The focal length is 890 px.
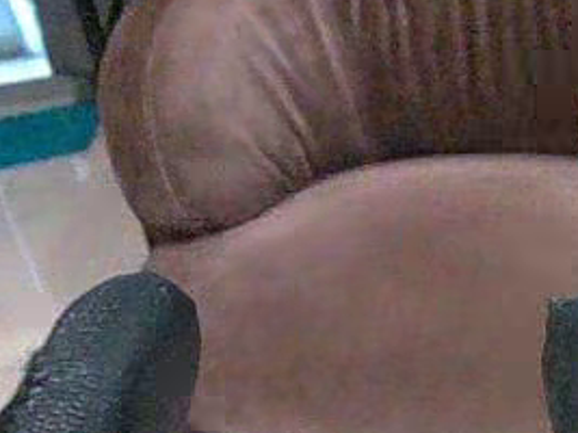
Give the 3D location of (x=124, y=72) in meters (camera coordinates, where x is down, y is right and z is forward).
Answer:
(-0.164, -0.188, 1.025)

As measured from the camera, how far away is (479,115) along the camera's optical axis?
1.083 meters

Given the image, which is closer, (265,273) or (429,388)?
(429,388)

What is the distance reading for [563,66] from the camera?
39.90 inches

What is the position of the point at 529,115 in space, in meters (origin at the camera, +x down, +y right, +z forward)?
(-0.120, 0.288, 1.058)

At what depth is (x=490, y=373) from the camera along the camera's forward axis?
75.5cm

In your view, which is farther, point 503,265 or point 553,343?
point 503,265

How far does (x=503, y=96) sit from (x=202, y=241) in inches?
15.76

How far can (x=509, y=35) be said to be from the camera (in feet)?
3.387

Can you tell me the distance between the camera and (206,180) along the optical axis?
1.048 meters

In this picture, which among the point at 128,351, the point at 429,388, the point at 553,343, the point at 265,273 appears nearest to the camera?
the point at 128,351

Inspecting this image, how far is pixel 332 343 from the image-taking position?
827mm

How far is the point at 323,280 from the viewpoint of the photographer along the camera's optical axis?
89.3 cm

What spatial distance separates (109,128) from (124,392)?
98.8 cm

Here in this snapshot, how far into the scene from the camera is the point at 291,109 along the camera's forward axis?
1.100m

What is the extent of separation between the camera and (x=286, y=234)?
100.7 centimetres

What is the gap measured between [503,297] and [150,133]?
44.1cm

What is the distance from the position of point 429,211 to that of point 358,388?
0.268 metres

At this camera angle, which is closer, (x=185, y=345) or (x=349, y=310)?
(x=185, y=345)

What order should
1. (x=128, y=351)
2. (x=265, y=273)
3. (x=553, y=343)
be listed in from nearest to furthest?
(x=128, y=351) < (x=553, y=343) < (x=265, y=273)

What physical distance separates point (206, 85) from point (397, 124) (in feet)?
0.824

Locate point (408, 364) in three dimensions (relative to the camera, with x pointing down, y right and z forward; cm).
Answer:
(13.3, 10.7, 78.5)

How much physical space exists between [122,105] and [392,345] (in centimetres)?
43.4
